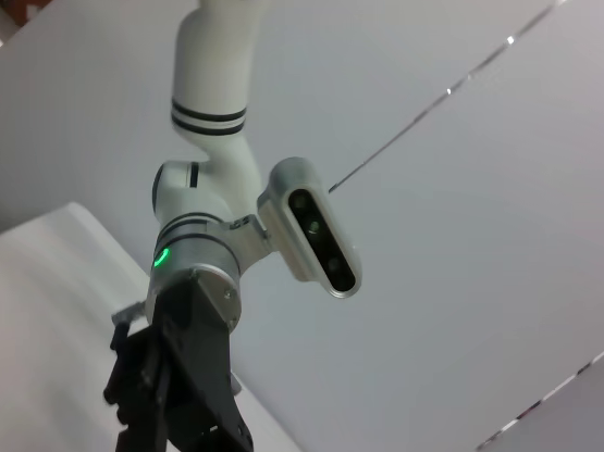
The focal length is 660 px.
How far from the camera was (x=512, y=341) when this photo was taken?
34.63 inches

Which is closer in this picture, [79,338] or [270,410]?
[79,338]

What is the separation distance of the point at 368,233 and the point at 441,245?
0.096 metres

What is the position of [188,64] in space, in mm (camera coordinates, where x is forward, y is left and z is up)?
(470, 81, 115)

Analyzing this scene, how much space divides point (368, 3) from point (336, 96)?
4.60 inches

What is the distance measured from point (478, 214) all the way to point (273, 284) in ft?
0.920

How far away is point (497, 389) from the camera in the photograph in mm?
890

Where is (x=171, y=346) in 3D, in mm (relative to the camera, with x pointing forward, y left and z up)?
(309, 61, -56)

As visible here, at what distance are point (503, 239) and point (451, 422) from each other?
257mm

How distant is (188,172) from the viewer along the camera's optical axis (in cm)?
51.0

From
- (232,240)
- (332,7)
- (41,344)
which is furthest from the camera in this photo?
(332,7)

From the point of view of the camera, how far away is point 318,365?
88.1 cm

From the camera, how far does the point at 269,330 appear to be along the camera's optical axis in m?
0.873

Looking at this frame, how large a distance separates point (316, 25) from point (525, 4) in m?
0.257

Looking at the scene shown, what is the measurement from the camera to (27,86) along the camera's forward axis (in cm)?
81.3

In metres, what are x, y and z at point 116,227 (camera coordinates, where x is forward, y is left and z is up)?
(0.847, 0.237, -0.002)

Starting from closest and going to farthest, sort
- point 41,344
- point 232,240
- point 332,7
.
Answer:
1. point 232,240
2. point 41,344
3. point 332,7

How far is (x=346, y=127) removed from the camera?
2.733ft

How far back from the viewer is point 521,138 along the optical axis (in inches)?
33.04

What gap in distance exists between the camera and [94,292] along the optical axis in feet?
2.207

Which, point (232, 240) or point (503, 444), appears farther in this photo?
point (503, 444)

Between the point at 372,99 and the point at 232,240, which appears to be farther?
the point at 372,99

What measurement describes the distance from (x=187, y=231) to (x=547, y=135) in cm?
57.2
